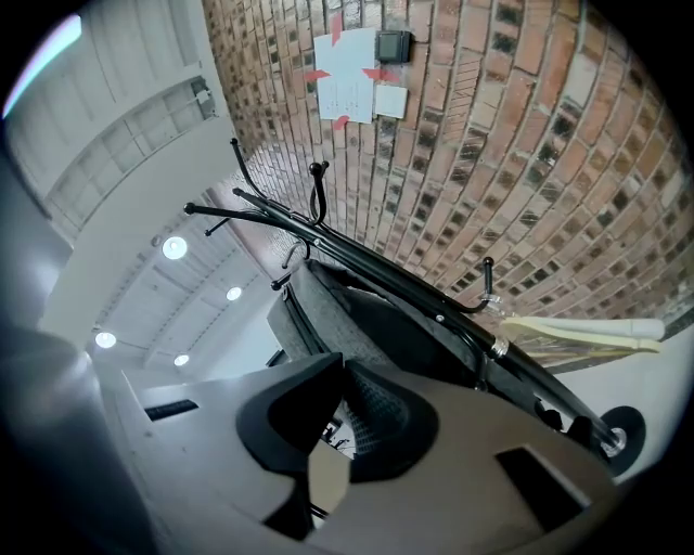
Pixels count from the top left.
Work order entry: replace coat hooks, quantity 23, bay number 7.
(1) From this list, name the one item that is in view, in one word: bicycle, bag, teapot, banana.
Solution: Bag
(2) Is the surface at (x=214, y=279) more remote from the camera than the surface at (x=358, y=201)?
Solution: yes
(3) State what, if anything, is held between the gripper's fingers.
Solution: The gripper does not appear to be holding anything.
(4) Is the black metal coat stand seen at (x=419, y=298) in excess of 10cm from the lens?
Solution: yes
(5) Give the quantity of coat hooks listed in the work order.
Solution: The work order lists 23 coat hooks.
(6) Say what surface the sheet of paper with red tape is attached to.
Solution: The sheet of paper is taped to the brick wall.
(7) Please report the distance between the lens and the surface at (x=362, y=130).
Solution: approximately 41.5cm
